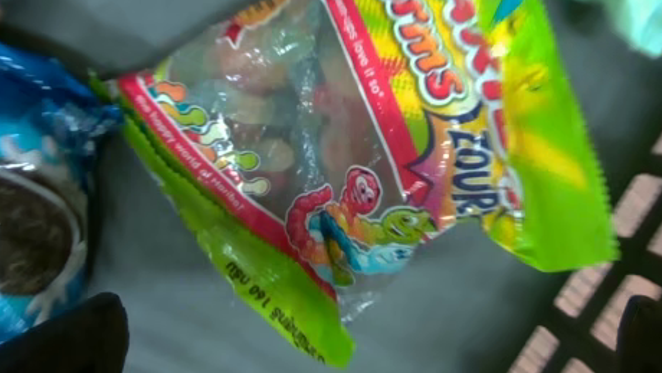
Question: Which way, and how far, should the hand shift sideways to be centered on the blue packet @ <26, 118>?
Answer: 4.2 inches left, approximately.

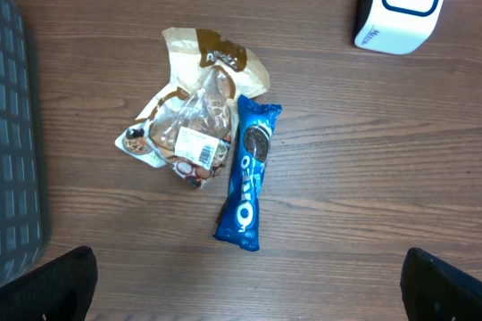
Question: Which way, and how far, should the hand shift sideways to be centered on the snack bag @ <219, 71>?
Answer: 1.3 inches left, approximately.

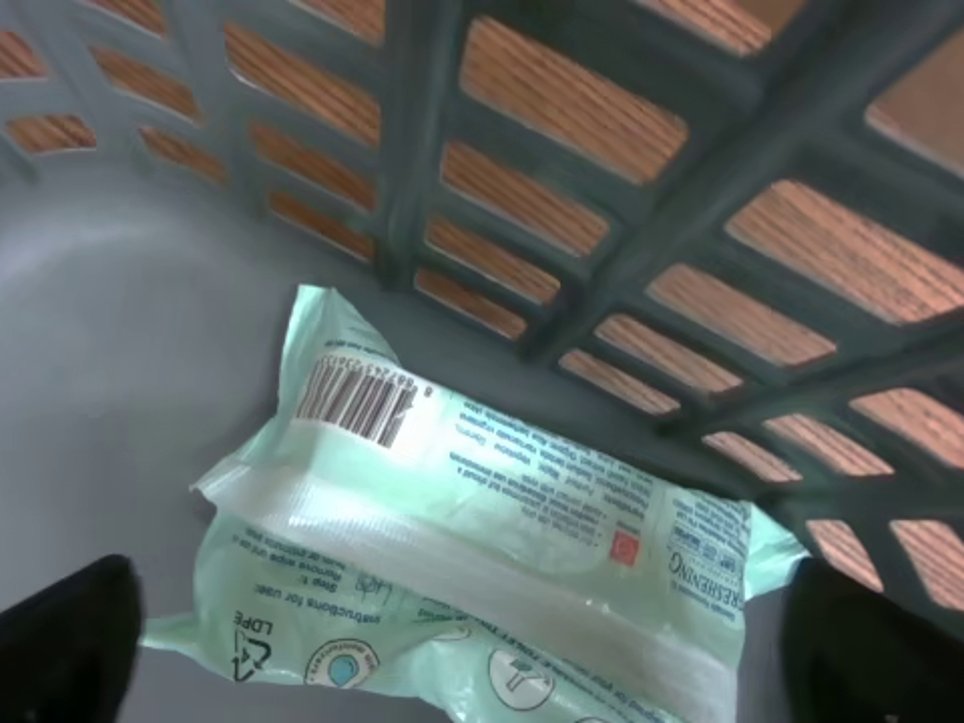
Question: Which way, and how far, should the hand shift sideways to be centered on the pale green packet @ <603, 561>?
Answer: 1.2 inches right, approximately.

